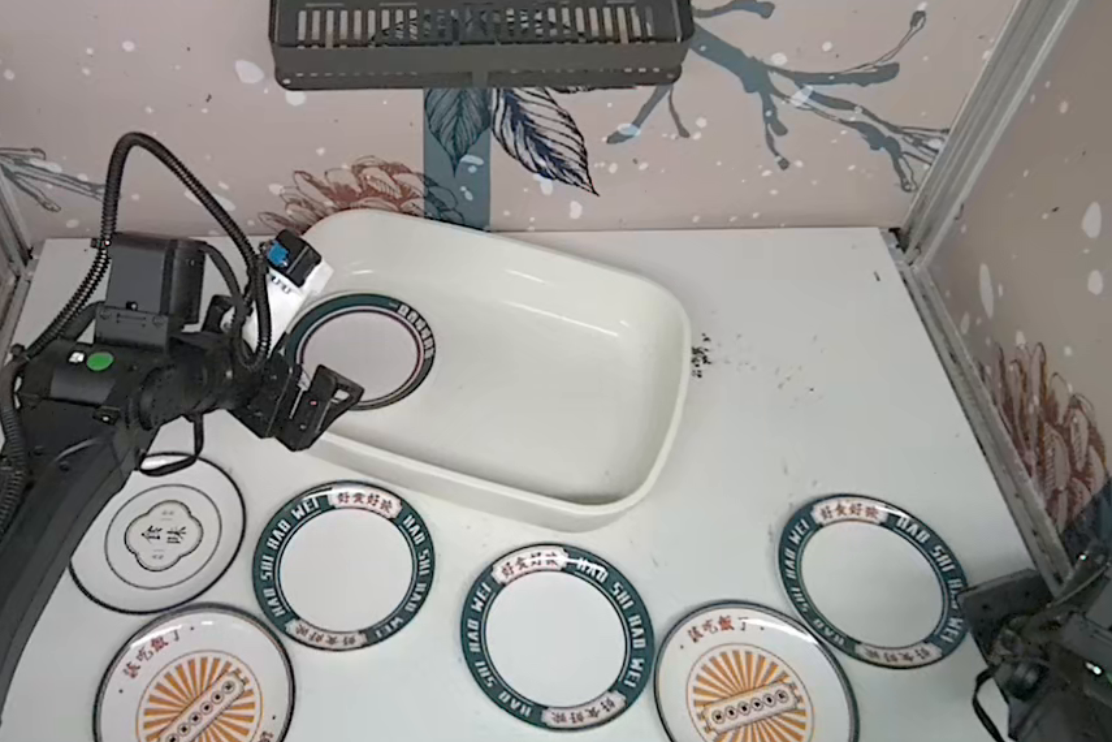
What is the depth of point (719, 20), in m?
1.039
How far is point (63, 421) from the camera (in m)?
0.541
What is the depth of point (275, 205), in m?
1.235
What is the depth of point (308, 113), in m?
1.130
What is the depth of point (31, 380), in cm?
56.3
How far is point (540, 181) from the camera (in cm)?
121.8
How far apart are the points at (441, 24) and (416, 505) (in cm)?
53.8
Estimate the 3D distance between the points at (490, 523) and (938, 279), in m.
0.720
